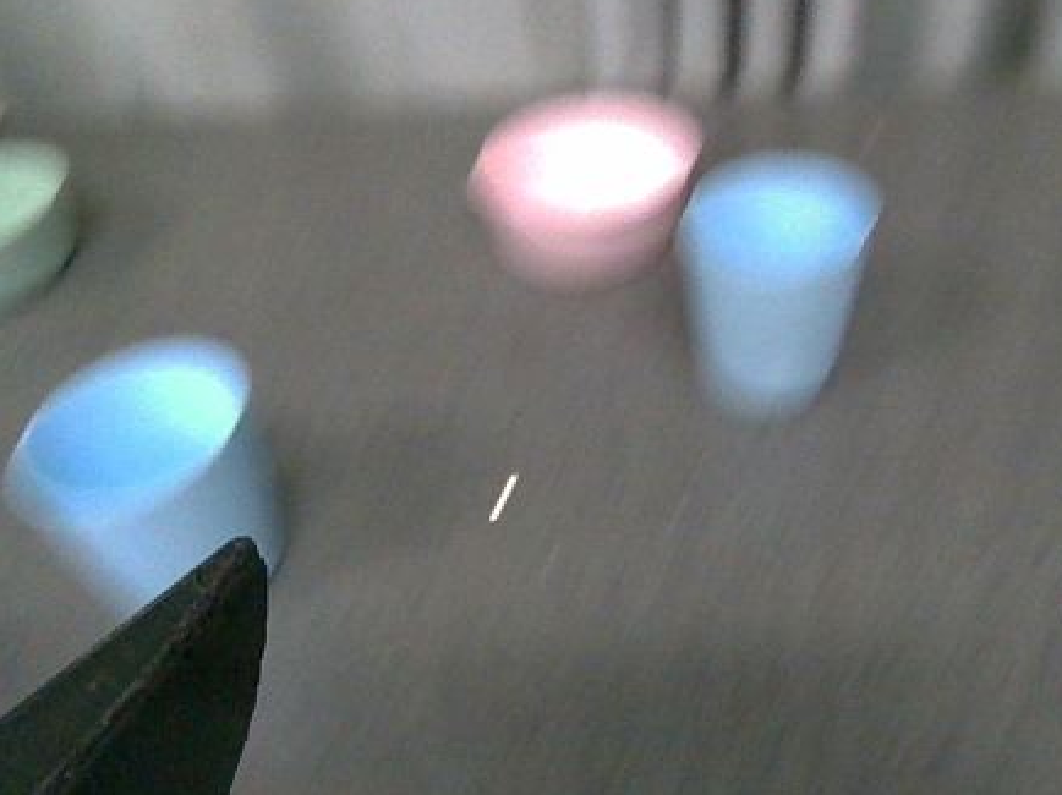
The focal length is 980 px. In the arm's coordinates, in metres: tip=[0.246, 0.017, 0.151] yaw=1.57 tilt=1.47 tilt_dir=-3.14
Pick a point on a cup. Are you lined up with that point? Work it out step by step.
Cup: pixel (776, 221)
Going straight down, the gripper lands: below the image
Error right in the image ≈ 0.062 m
Error up in the image ≈ 0.313 m
Image right, in the arm's axes = (cos(yaw), sin(yaw)) = (cos(1.57), sin(1.57)) = (0.001, 1.000)
Image up, in the arm's axes = (-sin(yaw), cos(yaw)) = (-1.000, 0.001)
Move = error right × image right + error up × image up = 0.062 × (0.001, 1.000) + 0.313 × (-1.000, 0.001) = (-0.313, 0.062) m
Target = tip + move = (0.246, 0.017) + (-0.313, 0.062) = (-0.067, 0.079) m
Length of the move = √((-0.313)² + 0.062²) = 0.319 m
Lined up (within 0.02 m)? 0.319 ≥ 0.02, so no
